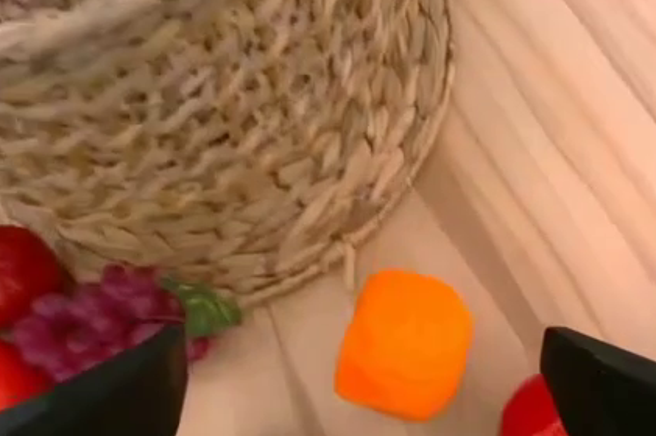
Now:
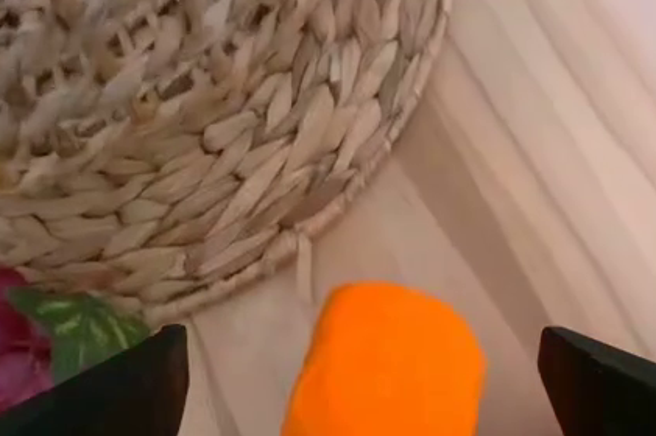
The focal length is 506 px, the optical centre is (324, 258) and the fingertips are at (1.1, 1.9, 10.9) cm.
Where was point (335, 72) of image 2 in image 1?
[371, 129]
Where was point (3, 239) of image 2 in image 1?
[134, 249]
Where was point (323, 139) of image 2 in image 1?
[362, 177]
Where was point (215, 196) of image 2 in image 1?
[286, 217]
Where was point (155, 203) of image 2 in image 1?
[242, 223]
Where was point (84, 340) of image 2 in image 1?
[204, 311]
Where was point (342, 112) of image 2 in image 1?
[376, 158]
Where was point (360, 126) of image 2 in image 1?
[389, 167]
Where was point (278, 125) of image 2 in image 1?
[330, 167]
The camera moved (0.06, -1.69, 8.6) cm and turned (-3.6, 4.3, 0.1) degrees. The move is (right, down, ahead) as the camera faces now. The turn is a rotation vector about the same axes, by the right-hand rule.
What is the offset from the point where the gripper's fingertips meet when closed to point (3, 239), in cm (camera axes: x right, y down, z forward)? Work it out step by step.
In image 1: (134, 249)
Lens distortion: small
Corrected for the turn = (134, 249) rotated by (3.6, -4.3, -0.1) degrees = (89, 217)
Parallax in x = 89 - 3 = 86 px
Pixels from centre = 89 - 324 = -235 px
Depth = (focal length · move right - pixels from centre · move ahead) / parallax = (506 · 0.06 - (-235) · 8.6) / 86 = (30.36 - (-2021)) / 86 = 2051.36 / 86 = 23.9 cm
Right of the camera ≈ -15.4 cm
Down from the camera ≈ -0.9 cm
From the fingertips = (right, down, depth) - fingertips = (-15.4, -0.9, 23.9) - (1.1, 1.9, 10.9) = (-16.5, -2.8, 13.0) cm
Would closing now pinch that exact spot? no
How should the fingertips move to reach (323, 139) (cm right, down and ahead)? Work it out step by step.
In image 1: (362, 177)
Lens distortion: small
Corrected for the turn = (362, 177) rotated by (3.6, -4.3, -0.1) degrees = (324, 144)
Parallax in y = 144 - 139 = 5 px, too small to triangulate
Estimated depth ≈ 22.0 cm
Right of the camera = (x - centre x) · depth / focal length = (323 - 324) · 22.0 / 506 = 0.0 cm
Down from the camera = (y - centre y) · depth / focal length = (139 - 258) · 22.0 / 506 = -5.2 cm
From the fingertips = (right, down, depth) - fingertips = (0.0, -5.2, 22.0) - (1.1, 1.9, 10.9) = (-1.1, -7.1, 11.1) cm
Would closing now pinch that exact spot? no
